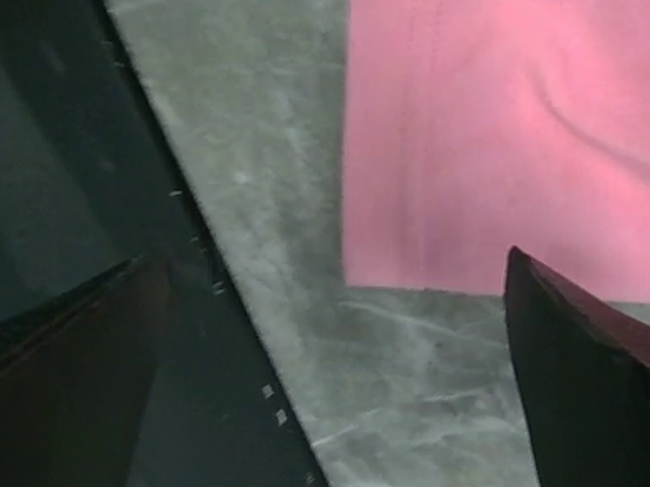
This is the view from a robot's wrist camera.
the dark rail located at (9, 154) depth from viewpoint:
20.8 centimeters
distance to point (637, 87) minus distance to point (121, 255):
-5.3 centimeters
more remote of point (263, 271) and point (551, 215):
Point (263, 271)
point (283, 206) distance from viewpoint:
19.9 centimeters
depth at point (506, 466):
22.1 centimeters
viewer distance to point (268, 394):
22.8 centimeters
